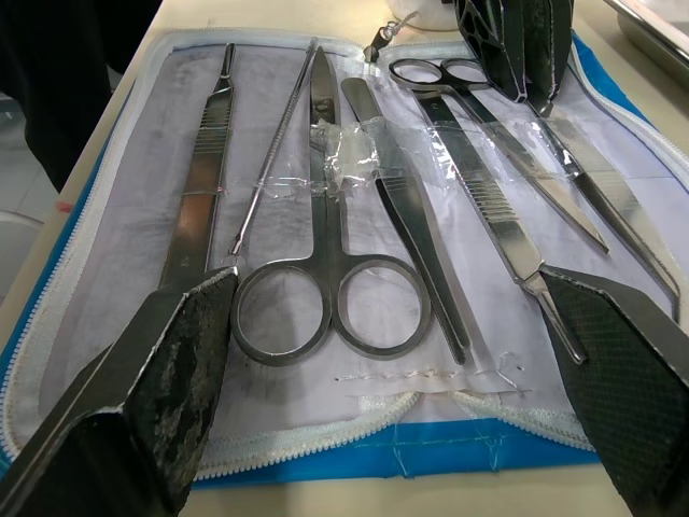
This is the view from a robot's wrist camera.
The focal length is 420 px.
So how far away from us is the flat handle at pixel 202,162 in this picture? 5.1in
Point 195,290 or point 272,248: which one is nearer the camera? Point 195,290
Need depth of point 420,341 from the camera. 3.6in
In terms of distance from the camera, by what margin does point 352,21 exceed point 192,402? 5.6in
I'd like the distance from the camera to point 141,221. 4.5in
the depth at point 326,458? 3.2in
